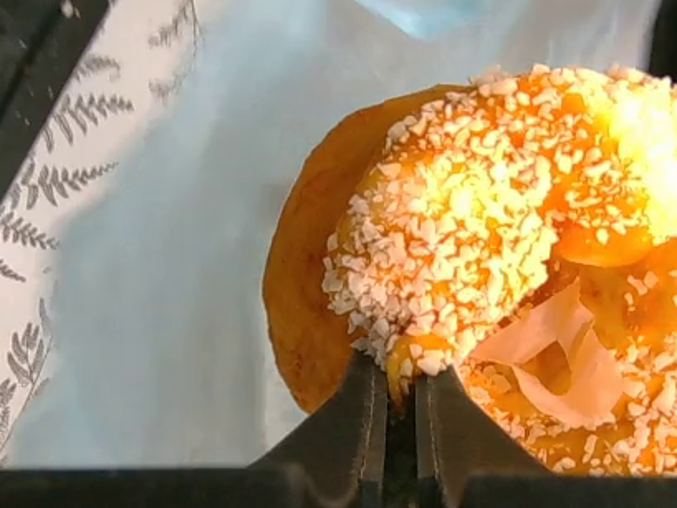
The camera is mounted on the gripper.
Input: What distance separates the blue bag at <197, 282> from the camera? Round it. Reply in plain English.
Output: In this image, the depth of the blue bag at <197, 282> is roughly 14 inches.
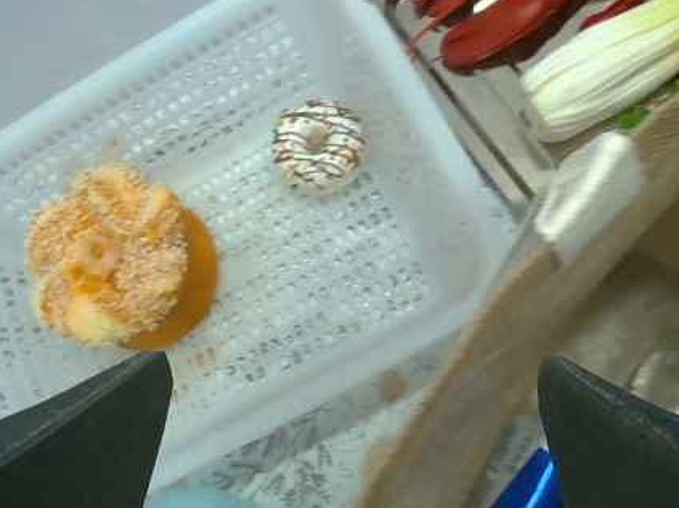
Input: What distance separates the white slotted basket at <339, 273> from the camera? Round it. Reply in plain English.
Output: In this image, the depth of the white slotted basket at <339, 273> is roughly 18 inches.
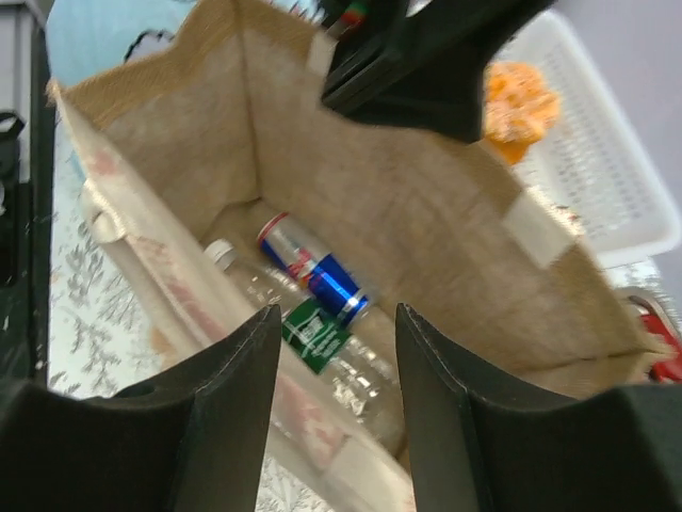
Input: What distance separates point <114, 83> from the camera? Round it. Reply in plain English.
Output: In this image, the depth of point <114, 83> is roughly 9 inches.
